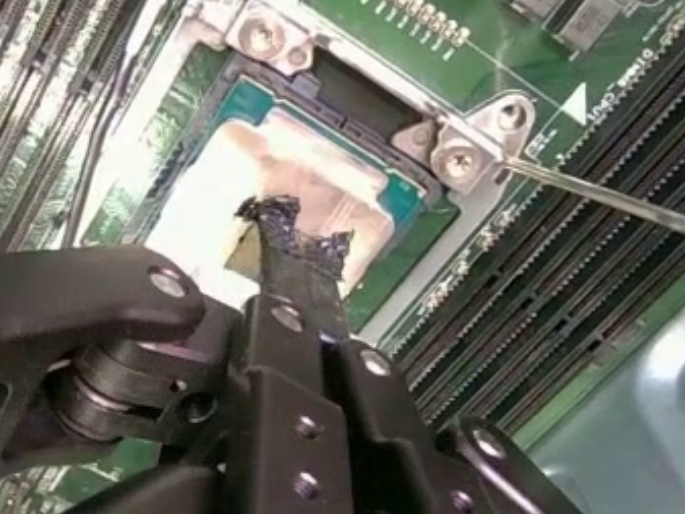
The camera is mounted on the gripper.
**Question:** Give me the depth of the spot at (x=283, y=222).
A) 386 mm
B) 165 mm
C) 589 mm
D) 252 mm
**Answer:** B)

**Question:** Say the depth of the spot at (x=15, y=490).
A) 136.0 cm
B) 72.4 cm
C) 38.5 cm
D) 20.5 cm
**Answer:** D)

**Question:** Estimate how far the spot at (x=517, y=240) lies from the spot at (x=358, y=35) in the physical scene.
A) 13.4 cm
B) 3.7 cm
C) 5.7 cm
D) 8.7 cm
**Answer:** C)

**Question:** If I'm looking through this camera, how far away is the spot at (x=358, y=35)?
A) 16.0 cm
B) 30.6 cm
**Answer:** A)

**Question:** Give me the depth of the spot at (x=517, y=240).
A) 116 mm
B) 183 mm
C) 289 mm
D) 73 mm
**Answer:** B)

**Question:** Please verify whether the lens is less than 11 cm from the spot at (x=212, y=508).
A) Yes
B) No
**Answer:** A)

